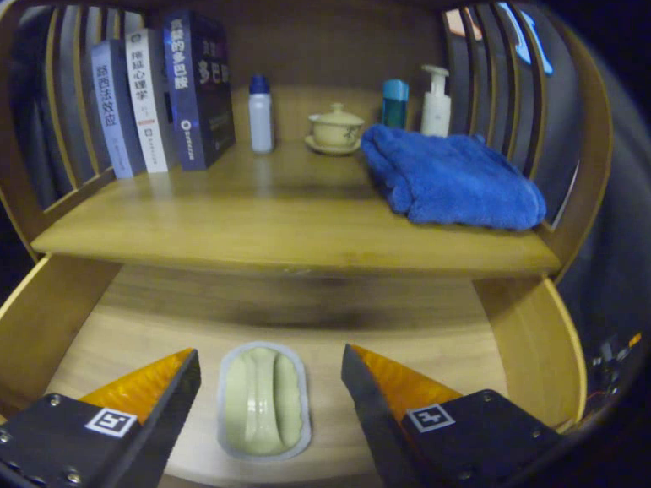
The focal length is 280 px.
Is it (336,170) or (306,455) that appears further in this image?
(336,170)

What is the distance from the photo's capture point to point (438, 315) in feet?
0.998

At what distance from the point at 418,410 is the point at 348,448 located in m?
0.161

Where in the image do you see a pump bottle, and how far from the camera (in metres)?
(436, 101), 0.348 metres

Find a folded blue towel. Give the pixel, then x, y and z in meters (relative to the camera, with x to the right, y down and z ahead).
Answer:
(451,180), at (0.111, -0.062, 0.216)

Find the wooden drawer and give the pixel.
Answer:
(30, 332)

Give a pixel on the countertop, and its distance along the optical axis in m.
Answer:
(284, 230), 0.212 m

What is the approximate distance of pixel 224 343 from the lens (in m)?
0.247

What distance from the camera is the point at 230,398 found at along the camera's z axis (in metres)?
0.189

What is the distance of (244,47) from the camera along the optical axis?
0.327m

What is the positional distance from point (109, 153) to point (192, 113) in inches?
5.59

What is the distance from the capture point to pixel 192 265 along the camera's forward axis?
179 mm

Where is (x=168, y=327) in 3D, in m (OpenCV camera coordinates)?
(-0.164, 0.104, 0.249)

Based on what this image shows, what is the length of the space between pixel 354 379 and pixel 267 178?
252mm

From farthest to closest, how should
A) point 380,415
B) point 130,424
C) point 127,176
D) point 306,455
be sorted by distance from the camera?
1. point 127,176
2. point 306,455
3. point 380,415
4. point 130,424

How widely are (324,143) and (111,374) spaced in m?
0.421

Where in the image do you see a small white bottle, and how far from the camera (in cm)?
(260, 114), 32.9 cm

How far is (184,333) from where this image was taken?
0.247 metres

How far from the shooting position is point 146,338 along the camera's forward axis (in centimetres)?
23.0

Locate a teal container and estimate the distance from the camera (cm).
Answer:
(394,102), 34.2 cm

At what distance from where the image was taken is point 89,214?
215 mm

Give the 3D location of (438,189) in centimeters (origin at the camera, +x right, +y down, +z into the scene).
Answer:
(9.6, -5.1, 21.4)

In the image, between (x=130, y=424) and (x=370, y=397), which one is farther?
(x=370, y=397)
